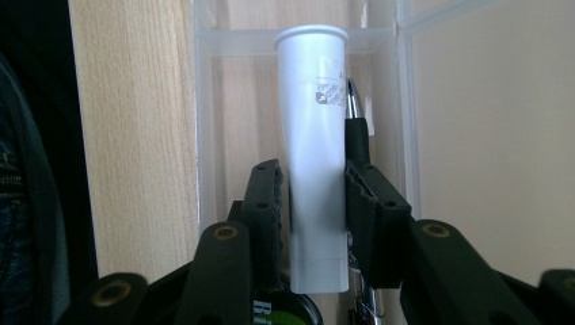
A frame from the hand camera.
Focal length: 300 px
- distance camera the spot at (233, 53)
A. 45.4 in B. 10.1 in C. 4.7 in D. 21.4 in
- C.
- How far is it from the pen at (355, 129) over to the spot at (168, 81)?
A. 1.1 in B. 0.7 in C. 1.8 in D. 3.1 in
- D.
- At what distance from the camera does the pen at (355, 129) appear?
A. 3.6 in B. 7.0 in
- A.
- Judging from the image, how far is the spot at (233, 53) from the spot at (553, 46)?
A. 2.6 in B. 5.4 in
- B.
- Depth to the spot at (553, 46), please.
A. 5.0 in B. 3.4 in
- A.
